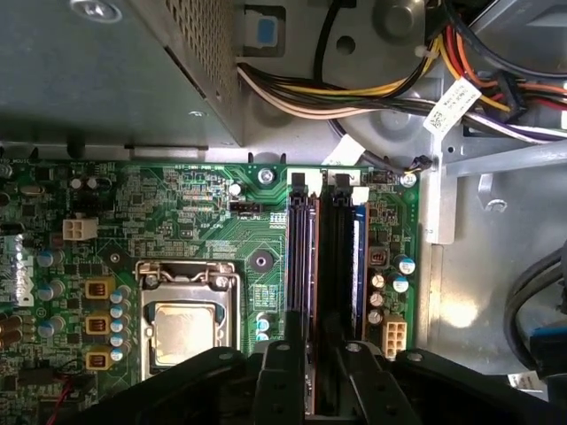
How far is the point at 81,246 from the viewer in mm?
178

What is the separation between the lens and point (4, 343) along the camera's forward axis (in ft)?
0.588

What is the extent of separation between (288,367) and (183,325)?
0.094 meters

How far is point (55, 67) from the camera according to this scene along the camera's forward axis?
71 millimetres

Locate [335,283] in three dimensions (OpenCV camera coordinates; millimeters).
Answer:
(23, 31, 160)

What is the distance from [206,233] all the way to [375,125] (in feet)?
0.346

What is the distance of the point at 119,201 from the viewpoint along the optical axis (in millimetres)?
177

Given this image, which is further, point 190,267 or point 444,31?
point 190,267

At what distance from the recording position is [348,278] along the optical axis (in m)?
0.157

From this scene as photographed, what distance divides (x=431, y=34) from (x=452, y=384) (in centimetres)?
13.7

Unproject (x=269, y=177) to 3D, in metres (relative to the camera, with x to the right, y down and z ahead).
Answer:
(-0.007, -0.019, 0.175)

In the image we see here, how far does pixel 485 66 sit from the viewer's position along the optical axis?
16.2 centimetres

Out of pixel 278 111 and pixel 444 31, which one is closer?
pixel 444 31

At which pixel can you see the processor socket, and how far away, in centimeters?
(187, 328), 17.6 centimeters

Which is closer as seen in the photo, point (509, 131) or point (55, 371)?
point (509, 131)

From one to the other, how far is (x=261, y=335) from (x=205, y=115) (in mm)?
111

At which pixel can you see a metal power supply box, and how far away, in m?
(107, 72), 0.073 m

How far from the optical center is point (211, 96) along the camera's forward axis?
10.0 centimetres

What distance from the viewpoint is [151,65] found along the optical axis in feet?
0.225
